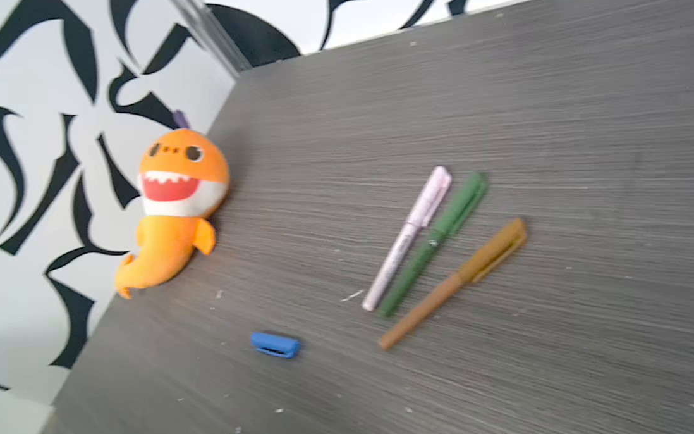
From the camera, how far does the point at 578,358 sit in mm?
270

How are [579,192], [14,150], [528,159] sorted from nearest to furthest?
[579,192] < [528,159] < [14,150]

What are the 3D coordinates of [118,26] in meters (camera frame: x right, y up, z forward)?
(-0.365, 0.276, 0.687)

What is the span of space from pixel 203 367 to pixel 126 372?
146 millimetres

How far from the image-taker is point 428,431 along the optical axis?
0.931 ft

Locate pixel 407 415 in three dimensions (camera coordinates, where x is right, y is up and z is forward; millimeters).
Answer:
(43, -136, 297)

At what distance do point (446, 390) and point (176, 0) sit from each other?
73.5cm

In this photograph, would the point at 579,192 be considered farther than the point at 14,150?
No

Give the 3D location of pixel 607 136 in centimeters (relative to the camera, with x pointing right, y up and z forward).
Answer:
(19.2, 5.2, 35.3)

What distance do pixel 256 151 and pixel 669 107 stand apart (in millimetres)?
457

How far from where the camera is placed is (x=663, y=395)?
240mm

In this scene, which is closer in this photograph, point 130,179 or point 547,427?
point 547,427

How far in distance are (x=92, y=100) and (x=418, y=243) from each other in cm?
57.1

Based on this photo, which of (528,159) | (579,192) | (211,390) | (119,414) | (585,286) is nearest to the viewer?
(585,286)

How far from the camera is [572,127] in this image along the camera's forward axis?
0.37 metres

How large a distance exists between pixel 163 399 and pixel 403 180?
0.34 meters

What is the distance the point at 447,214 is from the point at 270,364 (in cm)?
20.6

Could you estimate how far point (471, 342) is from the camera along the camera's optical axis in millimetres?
307

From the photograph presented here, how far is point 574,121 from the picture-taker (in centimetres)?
37.6

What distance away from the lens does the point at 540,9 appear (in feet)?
1.55

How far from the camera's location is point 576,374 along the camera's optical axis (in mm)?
265

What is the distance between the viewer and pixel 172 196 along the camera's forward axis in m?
0.53

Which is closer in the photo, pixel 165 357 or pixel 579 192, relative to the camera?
pixel 579 192
